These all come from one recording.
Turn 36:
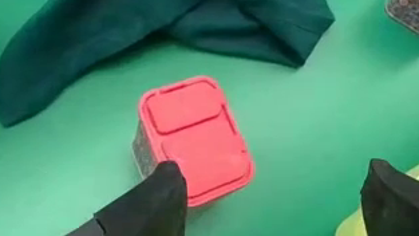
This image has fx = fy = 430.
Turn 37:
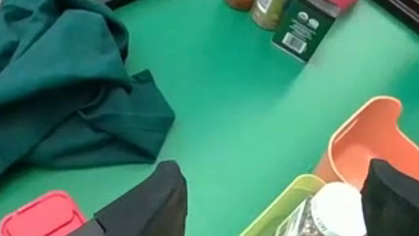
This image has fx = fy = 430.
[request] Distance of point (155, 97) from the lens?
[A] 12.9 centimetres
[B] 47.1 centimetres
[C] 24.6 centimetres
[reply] B
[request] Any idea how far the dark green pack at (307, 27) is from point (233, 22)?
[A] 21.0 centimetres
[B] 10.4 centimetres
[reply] B
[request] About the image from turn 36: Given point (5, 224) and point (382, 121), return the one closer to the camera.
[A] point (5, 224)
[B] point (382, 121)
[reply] A
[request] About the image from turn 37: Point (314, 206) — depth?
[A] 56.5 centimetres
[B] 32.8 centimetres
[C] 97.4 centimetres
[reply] B
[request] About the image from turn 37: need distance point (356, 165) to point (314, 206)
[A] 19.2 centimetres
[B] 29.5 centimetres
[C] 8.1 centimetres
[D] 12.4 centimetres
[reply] A
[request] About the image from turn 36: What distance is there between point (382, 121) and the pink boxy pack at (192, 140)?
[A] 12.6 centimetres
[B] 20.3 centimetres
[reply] B
